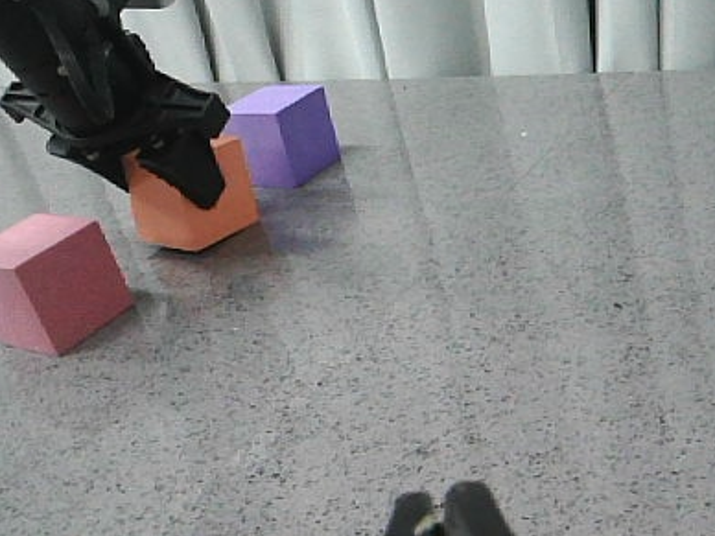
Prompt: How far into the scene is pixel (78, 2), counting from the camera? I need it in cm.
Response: 50.5

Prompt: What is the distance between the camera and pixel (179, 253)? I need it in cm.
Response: 61.2

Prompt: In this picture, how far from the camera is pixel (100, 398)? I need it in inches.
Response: 18.5

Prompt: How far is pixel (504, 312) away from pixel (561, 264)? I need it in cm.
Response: 5.1

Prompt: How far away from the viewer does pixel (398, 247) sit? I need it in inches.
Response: 21.3

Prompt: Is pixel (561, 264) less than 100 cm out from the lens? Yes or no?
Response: yes

